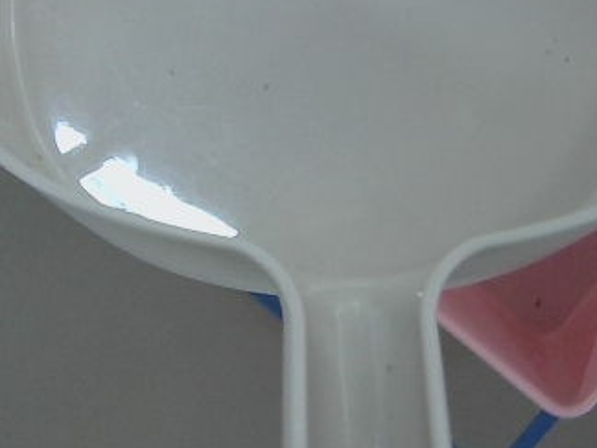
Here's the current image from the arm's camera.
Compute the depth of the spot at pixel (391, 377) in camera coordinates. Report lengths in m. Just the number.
0.161

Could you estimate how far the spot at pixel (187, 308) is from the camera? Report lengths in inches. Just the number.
20.1

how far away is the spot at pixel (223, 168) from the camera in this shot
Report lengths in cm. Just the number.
24.2

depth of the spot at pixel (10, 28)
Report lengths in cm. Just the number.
24.6

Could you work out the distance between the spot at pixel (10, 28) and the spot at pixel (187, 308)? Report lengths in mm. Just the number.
287

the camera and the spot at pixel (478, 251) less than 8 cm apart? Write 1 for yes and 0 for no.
0

